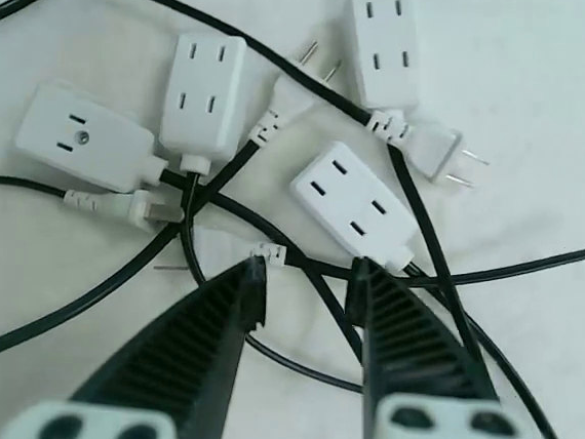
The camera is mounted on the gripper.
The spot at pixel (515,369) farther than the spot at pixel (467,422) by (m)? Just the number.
0.123
